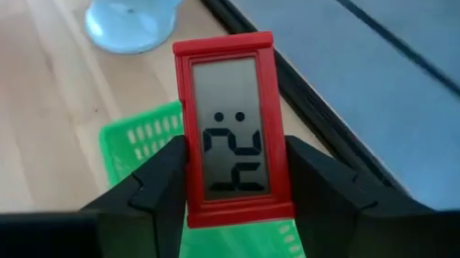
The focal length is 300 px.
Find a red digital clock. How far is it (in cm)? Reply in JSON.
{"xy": [237, 177], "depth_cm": 9.8}
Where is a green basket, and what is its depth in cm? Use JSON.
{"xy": [262, 243], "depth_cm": 22.3}
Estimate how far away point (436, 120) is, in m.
1.316
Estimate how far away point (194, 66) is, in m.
0.103
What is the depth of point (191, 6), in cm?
37.3
